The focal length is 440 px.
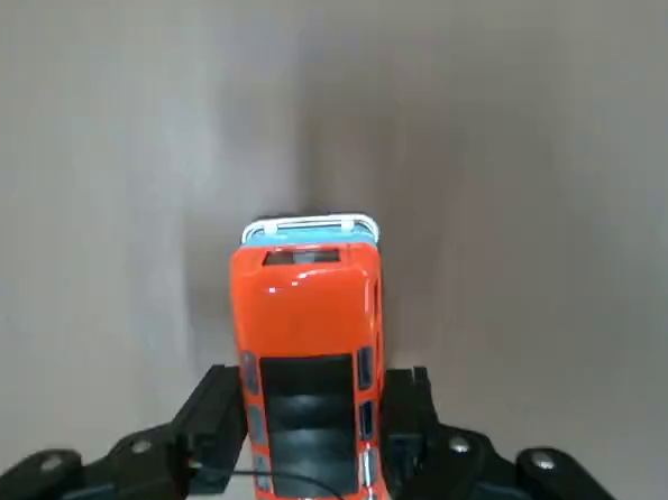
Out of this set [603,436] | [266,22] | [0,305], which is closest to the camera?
[266,22]

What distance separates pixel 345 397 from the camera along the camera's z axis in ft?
0.41

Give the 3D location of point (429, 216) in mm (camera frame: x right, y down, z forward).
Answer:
(38, -13, 173)

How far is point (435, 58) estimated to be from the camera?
0.520 ft

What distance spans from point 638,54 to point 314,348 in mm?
164

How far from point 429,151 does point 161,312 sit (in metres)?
0.12

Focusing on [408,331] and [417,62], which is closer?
[417,62]

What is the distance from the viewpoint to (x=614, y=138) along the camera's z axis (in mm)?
169

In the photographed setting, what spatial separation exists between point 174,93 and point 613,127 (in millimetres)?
169

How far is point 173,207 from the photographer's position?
0.552 feet

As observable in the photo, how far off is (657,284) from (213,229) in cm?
19.0

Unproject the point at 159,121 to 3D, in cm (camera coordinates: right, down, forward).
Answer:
(-6.4, -4.7, 16.0)

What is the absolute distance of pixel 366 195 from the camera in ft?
0.56

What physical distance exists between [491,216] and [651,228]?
71 millimetres

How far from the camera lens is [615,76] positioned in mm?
163

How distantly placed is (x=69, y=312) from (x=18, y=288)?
2.1cm

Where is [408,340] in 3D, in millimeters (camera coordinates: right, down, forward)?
(32, 39, 186)

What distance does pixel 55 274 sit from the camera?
0.17 m

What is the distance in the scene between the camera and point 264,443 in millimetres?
128

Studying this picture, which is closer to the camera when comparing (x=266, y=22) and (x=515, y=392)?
(x=266, y=22)

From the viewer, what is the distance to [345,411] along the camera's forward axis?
0.410ft

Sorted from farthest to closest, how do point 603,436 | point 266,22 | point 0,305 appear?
point 603,436
point 0,305
point 266,22

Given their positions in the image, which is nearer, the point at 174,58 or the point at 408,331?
the point at 174,58
